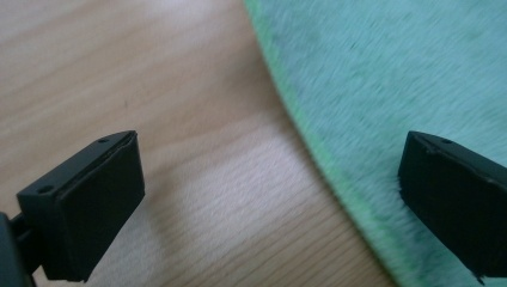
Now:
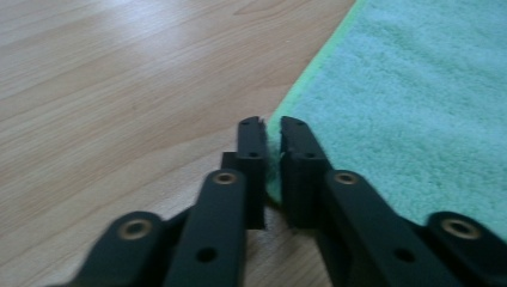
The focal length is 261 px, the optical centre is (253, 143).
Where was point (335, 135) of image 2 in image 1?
[340, 138]
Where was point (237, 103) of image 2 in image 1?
[232, 99]
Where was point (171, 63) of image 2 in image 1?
[166, 55]
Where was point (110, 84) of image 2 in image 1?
[104, 79]
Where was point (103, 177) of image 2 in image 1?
hidden
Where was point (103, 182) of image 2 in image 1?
hidden
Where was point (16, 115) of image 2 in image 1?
[16, 112]
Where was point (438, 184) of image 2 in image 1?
hidden
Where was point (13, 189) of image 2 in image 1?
[11, 188]
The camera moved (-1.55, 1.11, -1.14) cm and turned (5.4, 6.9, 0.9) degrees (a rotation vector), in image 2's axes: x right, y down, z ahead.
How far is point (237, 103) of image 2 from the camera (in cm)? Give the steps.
Same point in image 1: (232, 99)
Lens distortion: small
Without the rotation = (232, 99) rotated by (-5.4, -6.9, -0.9) degrees = (200, 124)
Parallax in x = 200 - 237 = -37 px
Pixels from centre = 200 - 253 = -53 px
Depth = (focal length * move right - pixels from centre * move ahead) / parallax = (261 * (-1.55) - (-53) * (-1.14)) / (-37) = (-404.55 - 60.42) / (-37) = -464.97 / (-37) = 12.6 cm
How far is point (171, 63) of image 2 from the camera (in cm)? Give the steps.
Same point in image 1: (166, 55)
Lens distortion: small
Without the rotation = (166, 55) rotated by (-5.4, -6.9, -0.9) degrees = (131, 80)
Parallax in x = 131 - 171 = -40 px
Pixels from centre = 131 - 253 = -122 px
Depth = (focal length * move right - pixels from centre * move ahead) / parallax = (261 * (-1.55) - (-122) * (-1.14)) / (-40) = (-404.55 - 139.08) / (-40) = -543.63 / (-40) = 13.6 cm
